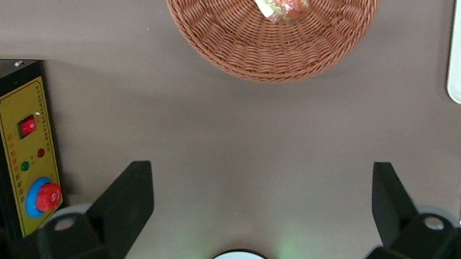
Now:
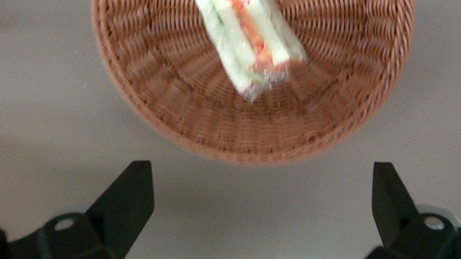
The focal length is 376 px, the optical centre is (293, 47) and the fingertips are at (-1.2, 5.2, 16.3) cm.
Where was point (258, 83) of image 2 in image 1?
[278, 13]
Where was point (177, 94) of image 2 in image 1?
[216, 33]
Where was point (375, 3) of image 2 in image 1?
out of view
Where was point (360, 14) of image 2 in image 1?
out of view
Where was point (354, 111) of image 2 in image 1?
[342, 44]
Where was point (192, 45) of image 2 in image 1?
out of view
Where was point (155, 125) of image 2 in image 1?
[202, 52]
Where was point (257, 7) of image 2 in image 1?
out of view
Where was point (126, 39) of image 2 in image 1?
out of view
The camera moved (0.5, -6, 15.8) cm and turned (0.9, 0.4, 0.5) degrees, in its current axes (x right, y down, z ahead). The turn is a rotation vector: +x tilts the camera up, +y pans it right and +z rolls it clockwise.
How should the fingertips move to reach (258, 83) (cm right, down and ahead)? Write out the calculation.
Match in image 1: (278, 13)
Lens distortion: small
Corrected for the turn = (278, 13) rotated by (-0.9, -0.4, -0.5) degrees = (275, 19)
Parallax in y = 19 - 83 = -64 px
Pixels from centre = 19 - 47 = -28 px
Depth = (focal length · move down - pixels from centre · move ahead) / parallax = (376 · (-6) - (-28) · 15.8) / (-64) = (-2256 - (-442.4)) / (-64) = -1813.6 / (-64) = 28.3 cm
Right of the camera = (x - centre x) · depth / focal length = (258 - 293) · 28.3 / 376 = -2.6 cm
Down from the camera = (y - centre y) · depth / focal length = (83 - 47) · 28.3 / 376 = 2.7 cm
Offset = (right, down, depth) - fingertips = (-2.6, 2.7, 28.3) - (-1.2, 5.2, 16.3) = (-1.4, -2.5, 12.0) cm
Between the fingers? no
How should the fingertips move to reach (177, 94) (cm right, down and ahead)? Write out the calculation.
Match in image 1: (216, 33)
Lens distortion: small
Corrected for the turn = (216, 33) rotated by (-0.9, -0.4, -0.5) degrees = (213, 40)
Parallax in y = 40 - 94 = -54 px
Pixels from centre = 40 - 47 = -7 px
Depth = (focal length · move down - pixels from centre · move ahead) / parallax = (376 · (-6) - (-7) · 15.8) / (-54) = (-2256 - (-110.6)) / (-54) = -2145.4 / (-54) = 39.7 cm
Right of the camera = (x - centre x) · depth / focal length = (177 - 293) · 39.7 / 376 = -12.2 cm
Down from the camera = (y - centre y) · depth / focal length = (94 - 47) · 39.7 / 376 = 5.0 cm
Offset = (right, down, depth) - fingertips = (-12.2, 5.0, 39.7) - (-1.2, 5.2, 16.3) = (-11.0, -0.2, 23.4) cm
Between the fingers? no
